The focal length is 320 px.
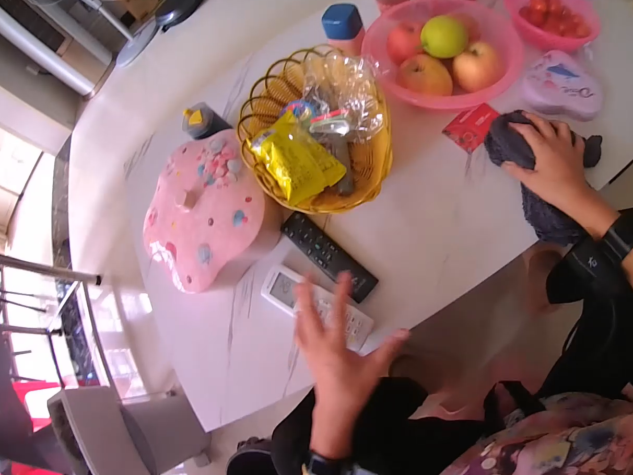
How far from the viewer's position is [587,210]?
26.1 centimetres

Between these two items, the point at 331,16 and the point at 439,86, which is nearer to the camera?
the point at 439,86

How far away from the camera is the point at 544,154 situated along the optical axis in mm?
297

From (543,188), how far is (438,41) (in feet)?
0.753

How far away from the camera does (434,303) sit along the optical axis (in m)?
0.371

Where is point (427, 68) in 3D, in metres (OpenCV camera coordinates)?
(0.137, -0.223, 0.361)

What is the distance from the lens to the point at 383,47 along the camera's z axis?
411 millimetres

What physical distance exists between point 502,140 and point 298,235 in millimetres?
291

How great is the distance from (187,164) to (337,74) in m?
0.251

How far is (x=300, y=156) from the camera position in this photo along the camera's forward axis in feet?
1.248

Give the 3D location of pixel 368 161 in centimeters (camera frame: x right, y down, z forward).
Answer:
(6.8, -10.1, 41.3)

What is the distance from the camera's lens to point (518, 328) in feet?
1.978

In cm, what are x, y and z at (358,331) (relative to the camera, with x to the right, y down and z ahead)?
(4.8, 11.2, 37.2)

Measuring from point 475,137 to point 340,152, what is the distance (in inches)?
7.43

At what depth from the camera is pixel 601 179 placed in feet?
1.006

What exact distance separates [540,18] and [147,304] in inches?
33.39

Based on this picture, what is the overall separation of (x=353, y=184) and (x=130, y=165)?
1.790 ft

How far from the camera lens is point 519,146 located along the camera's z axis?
317 millimetres

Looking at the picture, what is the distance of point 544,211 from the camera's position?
318 mm
